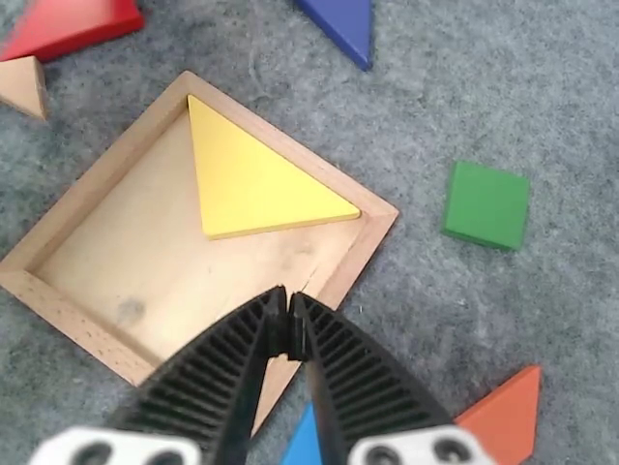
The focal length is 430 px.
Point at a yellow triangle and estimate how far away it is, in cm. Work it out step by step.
Position in the image: (247, 184)
Endpoints: (218, 238), (276, 153)
Size in pixels = sqrt((276 - 218)^2 + (238 - 153)^2) = 103 px
True size: about 4.7 cm
Depth = focal length * true size / size in pixels = 430 * 4.7 / 103 = 19.6 cm
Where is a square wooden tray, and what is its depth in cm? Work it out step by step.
Position in the image: (379, 218)
Endpoints: (107, 367), (282, 133)
Size in pixels = sqrt((282 - 107)^2 + (367 - 133)^2) = 292 px
True size: about 12.2 cm
Depth = focal length * true size / size in pixels = 430 * 12.2 / 292 = 18.0 cm
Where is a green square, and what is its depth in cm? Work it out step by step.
Position in the image: (486, 204)
Endpoints: (446, 196), (527, 215)
Size in pixels = sqrt((527 - 446)^2 + (215 - 196)^2) = 83 px
True size: about 3.8 cm
Depth = focal length * true size / size in pixels = 430 * 3.8 / 83 = 19.7 cm
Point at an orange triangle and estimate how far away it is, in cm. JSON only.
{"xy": [507, 417], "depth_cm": 17.8}
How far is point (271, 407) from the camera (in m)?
0.175
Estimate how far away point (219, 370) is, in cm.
9.1
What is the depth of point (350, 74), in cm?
22.6
